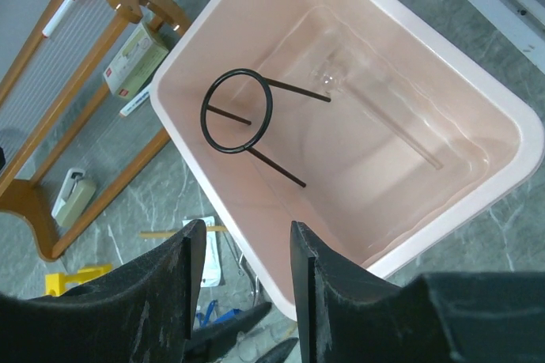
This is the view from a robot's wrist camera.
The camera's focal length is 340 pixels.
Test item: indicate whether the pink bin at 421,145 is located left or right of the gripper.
right
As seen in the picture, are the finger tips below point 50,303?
nope
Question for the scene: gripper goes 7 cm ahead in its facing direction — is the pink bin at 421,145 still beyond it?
yep
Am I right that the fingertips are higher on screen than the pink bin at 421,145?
nope
